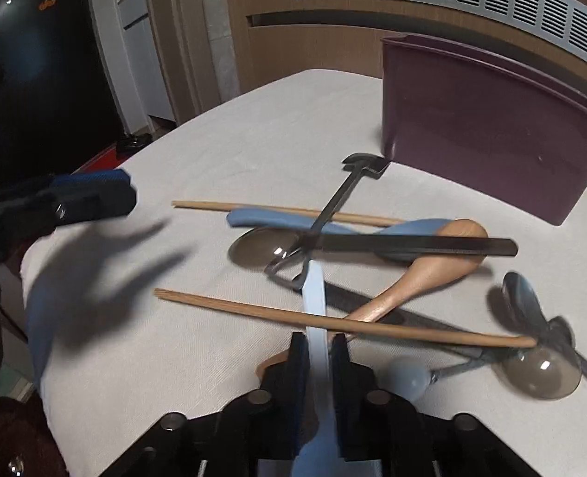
How far into the scene is the surface at column 391, row 124, counting from the camera? Give it in mm. Roughly is fine.
208
Can you tell me whether the surface at column 113, row 77 or the surface at column 522, row 69 is closer to the camera?
surface at column 522, row 69
If I'm looking through this camera, how far away is the surface at column 536, row 384? Give it in mm. Roughly is fine.
83
I need to know: is the surface at column 552, row 211 nearer the camera than the surface at column 130, row 163 is? Yes or no?
yes
Find the real distance, not the image one, between the surface at column 536, row 384 and the surface at column 315, row 277. Give it in mm. Roughly is fine.
128
distance camera the surface at column 315, row 277
Give it in mm. Roughly is fine.
148
What's the as-the-crow-flies distance from the surface at column 130, row 163 to the surface at column 522, row 69? Give it in mm. Roughly is fine.
417
